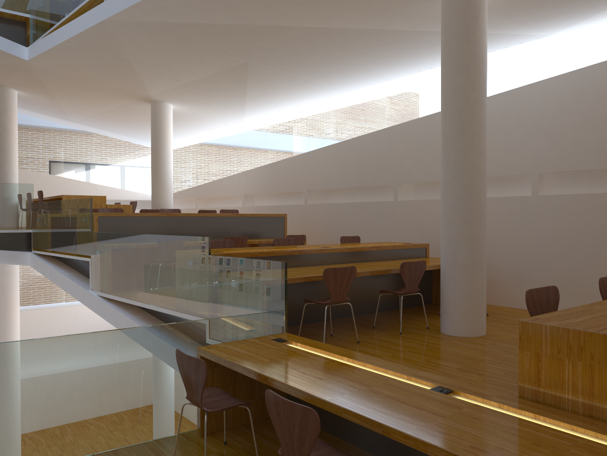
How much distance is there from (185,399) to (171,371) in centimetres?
23

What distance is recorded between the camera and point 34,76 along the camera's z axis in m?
9.71

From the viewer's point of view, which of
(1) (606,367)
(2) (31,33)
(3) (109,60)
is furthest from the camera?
(2) (31,33)

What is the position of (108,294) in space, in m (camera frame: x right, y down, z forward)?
(-2.43, 0.83, 6.55)

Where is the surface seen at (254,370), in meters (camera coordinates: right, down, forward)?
(-0.28, 0.82, 3.03)

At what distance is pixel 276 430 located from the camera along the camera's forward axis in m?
2.40

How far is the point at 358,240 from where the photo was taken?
24.9ft

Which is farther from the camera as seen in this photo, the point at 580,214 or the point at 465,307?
the point at 580,214

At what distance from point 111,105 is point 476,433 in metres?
10.9

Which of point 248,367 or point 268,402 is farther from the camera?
point 248,367

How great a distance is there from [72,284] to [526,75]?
6.60 m

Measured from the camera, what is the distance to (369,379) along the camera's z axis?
2.86 meters

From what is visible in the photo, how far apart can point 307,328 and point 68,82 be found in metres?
7.34

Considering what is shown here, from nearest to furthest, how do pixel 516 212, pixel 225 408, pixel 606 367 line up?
1. pixel 606 367
2. pixel 225 408
3. pixel 516 212

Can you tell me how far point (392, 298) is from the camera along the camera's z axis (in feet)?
20.9

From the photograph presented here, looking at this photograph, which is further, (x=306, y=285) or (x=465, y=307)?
(x=306, y=285)

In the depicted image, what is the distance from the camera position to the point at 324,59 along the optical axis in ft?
24.1

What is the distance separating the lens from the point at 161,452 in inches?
132

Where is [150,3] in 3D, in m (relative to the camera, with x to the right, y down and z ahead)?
(-1.68, -2.45, 5.75)

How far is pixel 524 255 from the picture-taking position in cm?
641

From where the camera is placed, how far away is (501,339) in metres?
4.83

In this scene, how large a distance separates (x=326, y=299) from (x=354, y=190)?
447 centimetres

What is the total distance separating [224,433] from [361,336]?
1864mm
